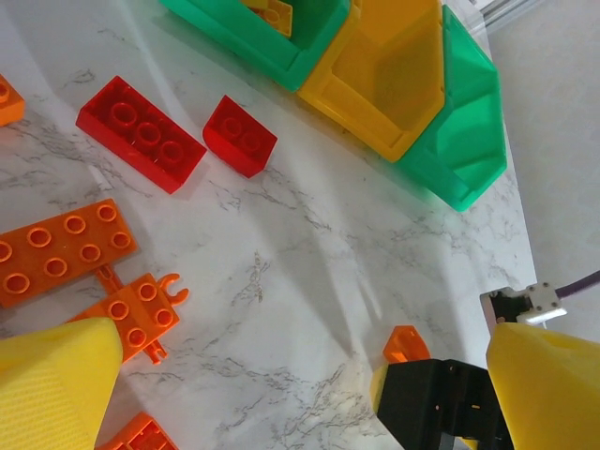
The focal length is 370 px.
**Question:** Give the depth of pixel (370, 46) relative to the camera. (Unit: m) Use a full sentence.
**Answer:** Measured from the camera, pixel (370, 46) is 0.413 meters away.

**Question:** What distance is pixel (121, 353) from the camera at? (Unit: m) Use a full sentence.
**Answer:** From the viewpoint of this photo, pixel (121, 353) is 0.101 meters away.

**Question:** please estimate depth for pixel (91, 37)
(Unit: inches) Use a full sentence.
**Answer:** From the lens, pixel (91, 37) is about 8.7 inches away.

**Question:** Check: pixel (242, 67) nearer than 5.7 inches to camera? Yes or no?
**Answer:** no

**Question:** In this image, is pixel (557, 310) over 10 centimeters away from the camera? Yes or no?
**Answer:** yes

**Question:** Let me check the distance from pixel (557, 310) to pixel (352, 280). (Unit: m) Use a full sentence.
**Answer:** distance from pixel (557, 310) to pixel (352, 280) is roughly 0.146 meters

